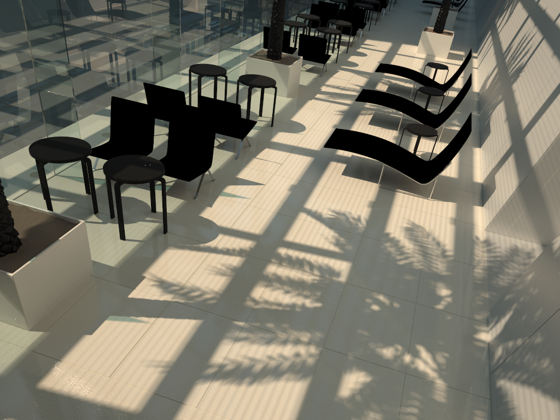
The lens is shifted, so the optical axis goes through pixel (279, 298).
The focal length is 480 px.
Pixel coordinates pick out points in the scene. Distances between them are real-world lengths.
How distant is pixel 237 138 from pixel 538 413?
5969 mm

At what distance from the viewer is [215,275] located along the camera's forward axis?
537 centimetres

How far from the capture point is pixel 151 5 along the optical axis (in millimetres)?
7682

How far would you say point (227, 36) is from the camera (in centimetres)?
1034

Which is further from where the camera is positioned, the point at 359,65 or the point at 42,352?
the point at 359,65

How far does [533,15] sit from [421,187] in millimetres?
6288

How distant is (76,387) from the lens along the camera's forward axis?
3.99 metres

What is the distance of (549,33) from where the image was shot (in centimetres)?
862

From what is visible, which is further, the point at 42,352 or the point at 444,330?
the point at 444,330

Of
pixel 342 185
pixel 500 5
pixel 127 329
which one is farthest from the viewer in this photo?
pixel 500 5

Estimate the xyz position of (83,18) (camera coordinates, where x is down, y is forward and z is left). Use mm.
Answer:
(-3711, 6323, 2607)

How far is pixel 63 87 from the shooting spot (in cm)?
581

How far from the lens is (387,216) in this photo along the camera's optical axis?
22.6ft

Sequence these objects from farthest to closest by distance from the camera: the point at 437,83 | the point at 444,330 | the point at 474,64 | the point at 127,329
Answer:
1. the point at 474,64
2. the point at 437,83
3. the point at 444,330
4. the point at 127,329

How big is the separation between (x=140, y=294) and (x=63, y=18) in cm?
384

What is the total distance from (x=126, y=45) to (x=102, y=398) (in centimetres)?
591

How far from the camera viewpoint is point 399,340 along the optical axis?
4900 mm

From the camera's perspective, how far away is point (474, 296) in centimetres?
565

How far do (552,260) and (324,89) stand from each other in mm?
8294

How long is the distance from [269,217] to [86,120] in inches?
123

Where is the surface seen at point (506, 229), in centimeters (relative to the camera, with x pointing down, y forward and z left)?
(-99, 680, -323)

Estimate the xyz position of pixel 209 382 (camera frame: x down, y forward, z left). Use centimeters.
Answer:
(74, 419, 62)

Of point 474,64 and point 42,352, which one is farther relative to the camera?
point 474,64
